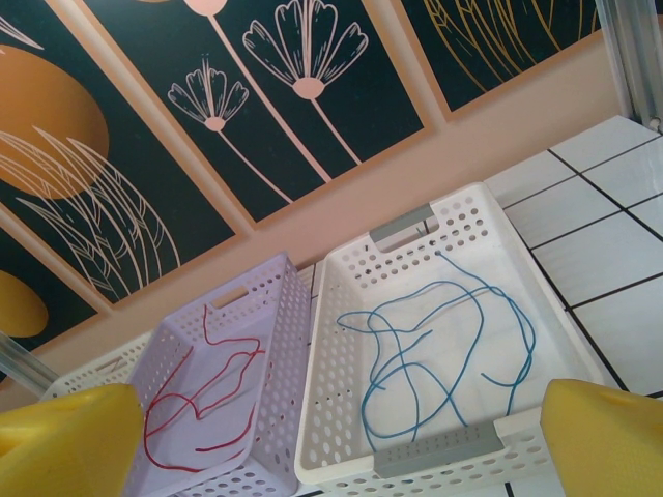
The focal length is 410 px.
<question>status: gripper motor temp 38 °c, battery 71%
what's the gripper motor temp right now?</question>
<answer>38 °c</answer>
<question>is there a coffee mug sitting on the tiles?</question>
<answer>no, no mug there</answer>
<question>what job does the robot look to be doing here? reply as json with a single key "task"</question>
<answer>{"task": "sorting wires into baskets by colour"}</answer>
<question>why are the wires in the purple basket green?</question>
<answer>they're actually red, not green.</answer>
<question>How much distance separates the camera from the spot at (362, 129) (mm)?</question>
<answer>Maybe 602 millimetres.</answer>
